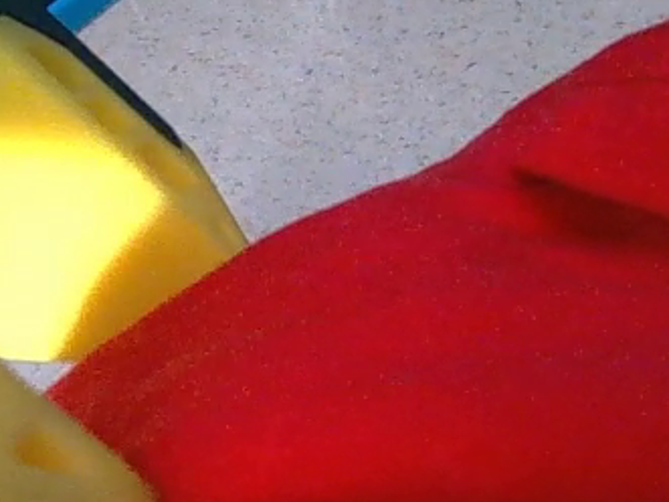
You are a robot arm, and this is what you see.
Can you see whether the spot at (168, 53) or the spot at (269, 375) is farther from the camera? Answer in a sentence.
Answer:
In this photo, of the spot at (168, 53) and the spot at (269, 375), the more distant one is the spot at (168, 53).
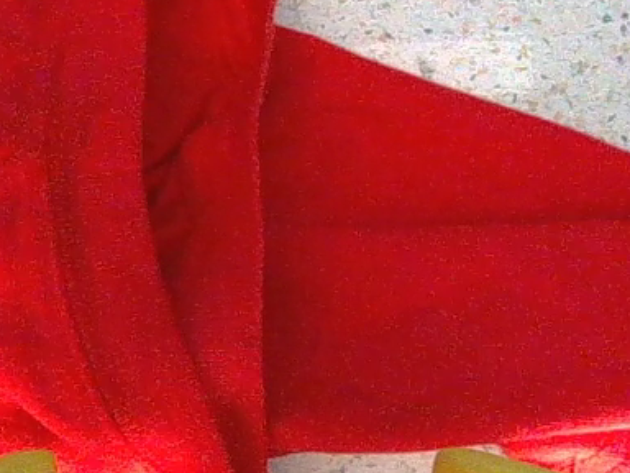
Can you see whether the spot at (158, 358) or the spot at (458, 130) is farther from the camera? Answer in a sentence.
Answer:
In this photo, of the spot at (158, 358) and the spot at (458, 130), the more distant one is the spot at (458, 130).
